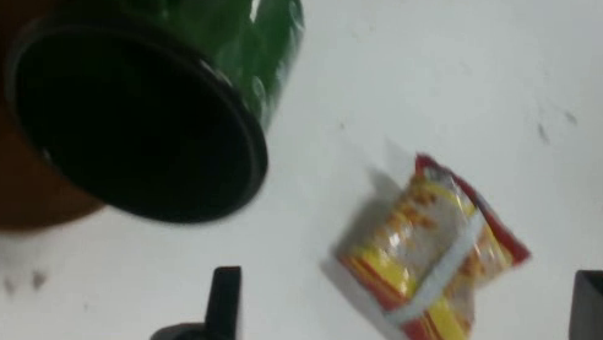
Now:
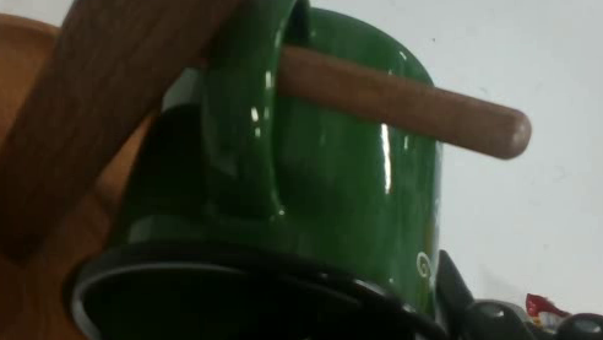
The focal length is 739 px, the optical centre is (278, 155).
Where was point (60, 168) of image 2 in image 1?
[36, 0]
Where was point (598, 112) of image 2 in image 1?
[504, 23]
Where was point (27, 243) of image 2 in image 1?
hidden
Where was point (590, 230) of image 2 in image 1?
[484, 116]
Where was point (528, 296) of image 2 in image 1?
[417, 156]
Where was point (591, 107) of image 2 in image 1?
[498, 19]
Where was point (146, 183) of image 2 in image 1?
out of view
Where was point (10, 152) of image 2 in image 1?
out of view
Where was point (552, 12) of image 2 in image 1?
out of view
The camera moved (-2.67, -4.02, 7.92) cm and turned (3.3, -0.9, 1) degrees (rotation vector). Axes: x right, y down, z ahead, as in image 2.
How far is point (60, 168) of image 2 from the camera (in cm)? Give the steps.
Same point in image 1: (36, 0)
Lens distortion: small
With the camera's turn undone = (36, 0) rotated by (-3.3, 0.9, -1) degrees = (49, 49)
Parallax in y = 49 − 168 = -119 px
Pixels from centre = 49 − 155 = -106 px
Depth = (focal length × move down − pixels from centre × move ahead) / parallax = (739 × (-4.02) − (-106) × 7.92) / (-119) = (-2970.78 − (-839.52)) / (-119) = -2131.26 / (-119) = 17.9 cm
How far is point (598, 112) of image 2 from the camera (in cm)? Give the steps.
Same point in image 1: (504, 23)
Lens distortion: small
With the camera's turn undone = (504, 23) rotated by (-3.3, 0.9, -1) degrees = (513, 62)
Parallax in x = 513 − 598 = -85 px
Pixels from centre = 513 − 278 = 235 px
Depth = (focal length × move right − pixels from centre × move ahead) / parallax = (739 × (-2.67) − 235 × 7.92) / (-85) = (-1973.13 − 1861.2) / (-85) = -3834.33 / (-85) = 45.1 cm
